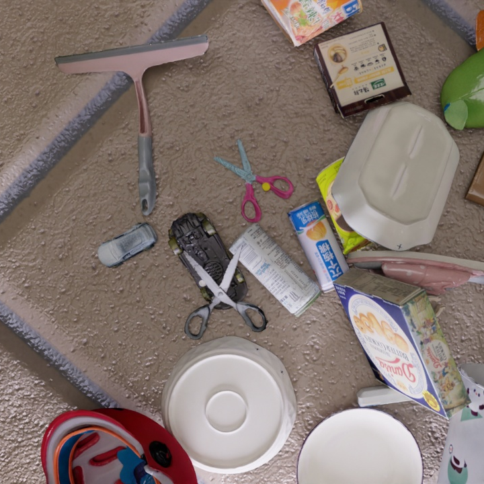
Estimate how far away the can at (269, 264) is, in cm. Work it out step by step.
Opposite edges: (240, 234), (310, 304)
Real size ~ 14.7 cm
Size in the image = sqrt((310 - 240)**2 + (304 - 234)**2) = 99 px
Focal length ~ 620 px
Distance from the camera = focal length * real size / size in the image = 620 * 14.7 / 99 = 92.1 cm
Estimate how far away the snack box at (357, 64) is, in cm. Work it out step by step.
Opposite edges: (347, 33), (374, 107)
Real size ~ 12.0 cm
Size in the image = sqrt((374 - 347)**2 + (107 - 33)**2) = 79 px
Distance from the camera = focal length * real size / size in the image = 620 * 12.0 / 79 = 94.2 cm
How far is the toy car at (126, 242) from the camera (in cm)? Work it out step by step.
Opposite edges: (99, 260), (154, 230)
Real size ~ 9.4 cm
Size in the image = sqrt((154 - 99)**2 + (260 - 230)**2) = 63 px
Distance from the camera = focal length * real size / size in the image = 620 * 9.4 / 63 = 92.5 cm
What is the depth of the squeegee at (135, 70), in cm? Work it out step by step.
Opposite edges: (144, 44), (144, 216)
Real size ~ 25.7 cm
Size in the image = 216 - 44 = 172 px
Distance from the camera = focal length * real size / size in the image = 620 * 25.7 / 172 = 92.6 cm
